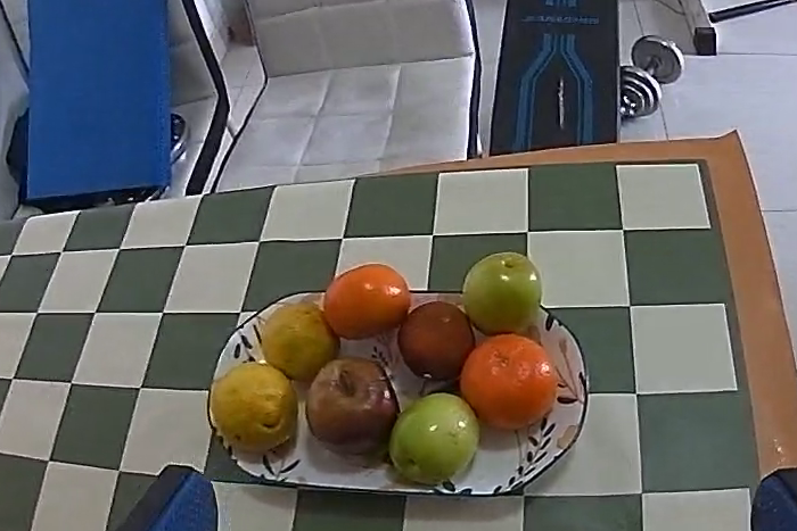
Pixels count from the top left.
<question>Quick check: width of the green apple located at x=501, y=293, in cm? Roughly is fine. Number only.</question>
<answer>5</answer>
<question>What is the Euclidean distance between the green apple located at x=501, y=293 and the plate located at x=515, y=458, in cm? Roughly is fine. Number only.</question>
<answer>11</answer>
